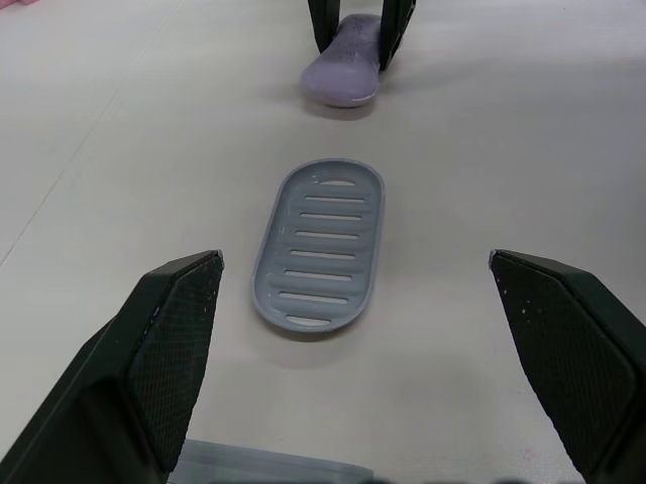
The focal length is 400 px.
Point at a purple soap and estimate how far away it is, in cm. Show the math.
Location: (341, 80)
Edge pixels: (316, 60), (379, 61)
Size in pixels = sqrt((379 - 316)^2 + (61 - 60)^2) = 63 px
Physical size: about 4.3 cm
Distance = focal length * physical size / size in pixels = 400 * 4.3 / 63 = 27.3 cm
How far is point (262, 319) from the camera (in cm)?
17.7
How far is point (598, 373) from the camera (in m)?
0.063
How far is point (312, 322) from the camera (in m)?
0.171
